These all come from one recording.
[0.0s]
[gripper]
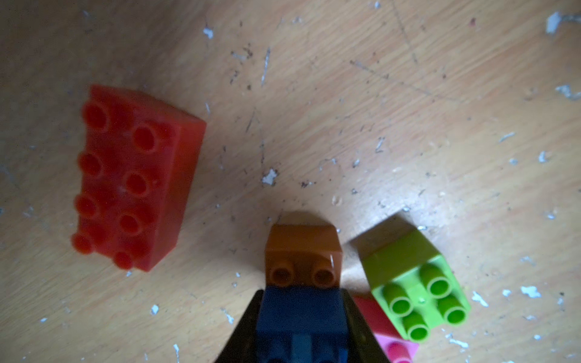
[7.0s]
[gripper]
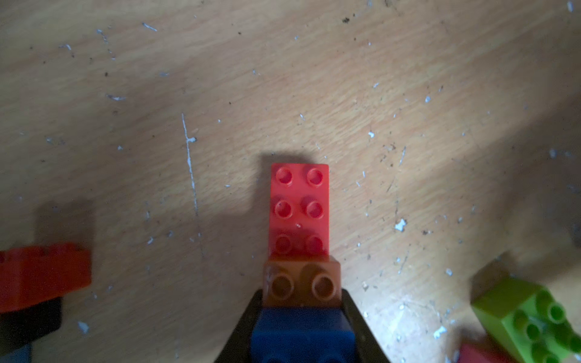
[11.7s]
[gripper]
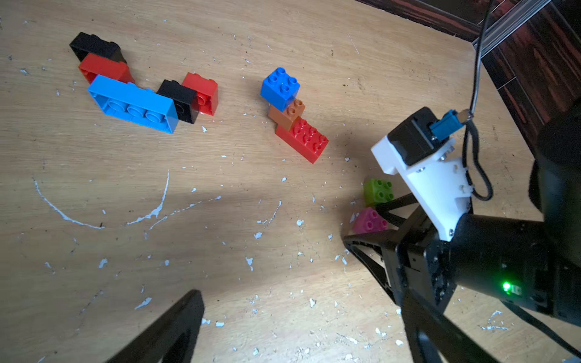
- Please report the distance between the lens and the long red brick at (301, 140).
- 25.6 centimeters
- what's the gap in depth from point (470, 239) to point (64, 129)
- 4.2 centimeters
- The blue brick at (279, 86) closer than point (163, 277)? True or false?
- false
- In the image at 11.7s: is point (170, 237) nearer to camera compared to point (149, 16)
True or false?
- true
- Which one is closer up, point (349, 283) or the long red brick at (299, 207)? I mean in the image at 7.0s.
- the long red brick at (299, 207)
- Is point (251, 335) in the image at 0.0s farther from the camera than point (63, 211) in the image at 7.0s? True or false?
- false
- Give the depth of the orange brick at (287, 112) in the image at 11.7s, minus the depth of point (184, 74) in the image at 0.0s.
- 15.9 centimeters
